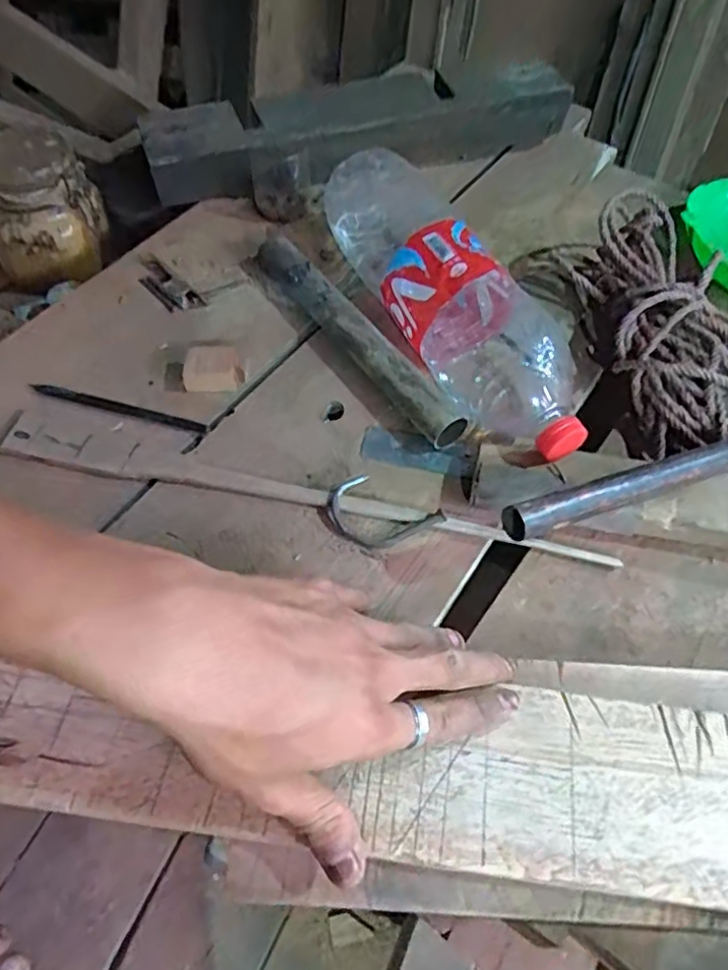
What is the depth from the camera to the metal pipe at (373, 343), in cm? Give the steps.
Opposite edges: (263, 243), (458, 439)
Physical size across the view: about 22.1 cm
Size in the image = sqrt((458 - 263)^2 + (439 - 243)^2) = 276 px
Focal length: about 610 px
Depth = focal length * physical size / size in the image = 610 * 22.1 / 276 = 48.8 cm
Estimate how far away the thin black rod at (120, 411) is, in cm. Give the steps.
Opposite edges: (31, 386), (207, 429)
Physical size across the view: about 13.6 cm
Size in the image = sqrt((207 - 31)^2 + (429 - 386)^2) = 181 px
Depth = focal length * physical size / size in the image = 610 * 13.6 / 181 = 45.8 cm
